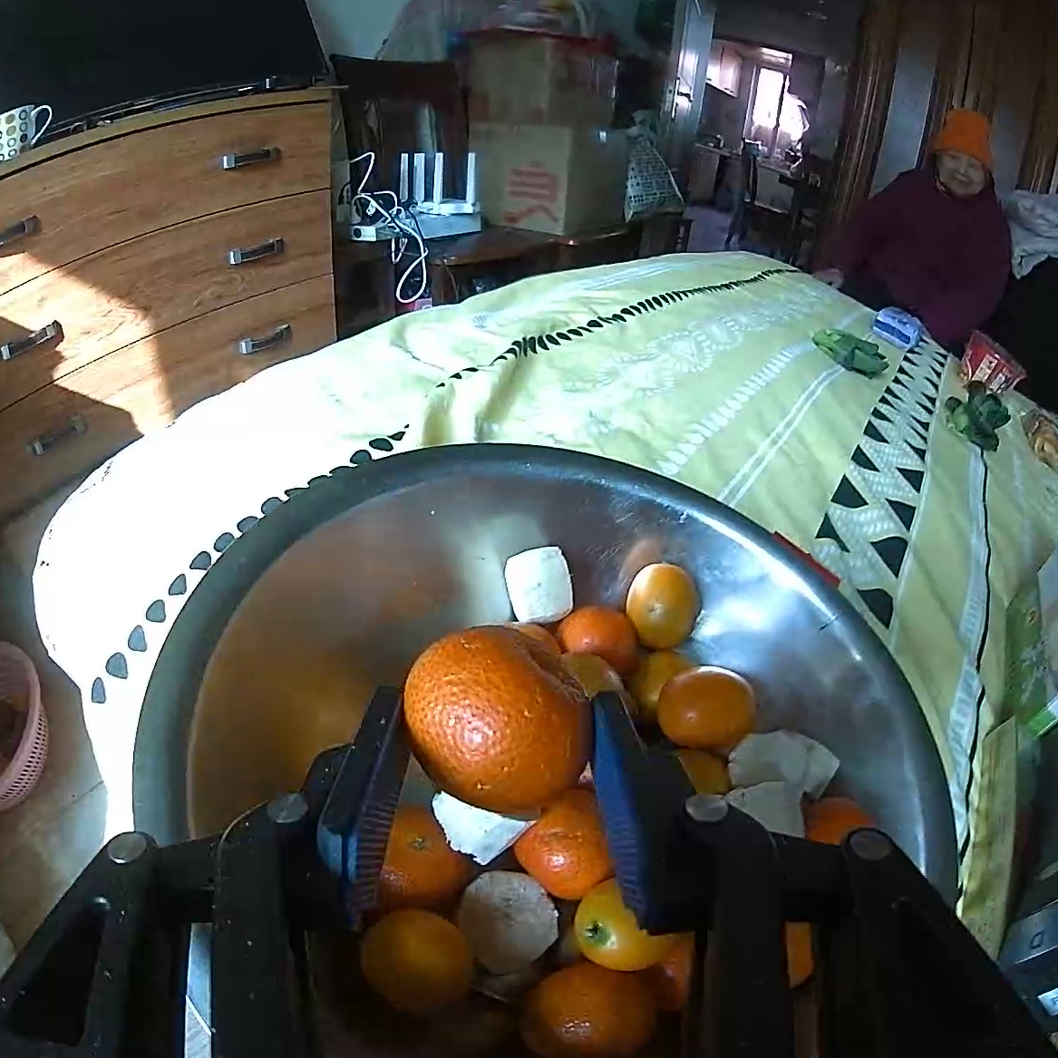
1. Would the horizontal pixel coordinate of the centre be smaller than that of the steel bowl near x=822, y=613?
yes
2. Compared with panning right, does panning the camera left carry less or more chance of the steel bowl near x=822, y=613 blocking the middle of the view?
less
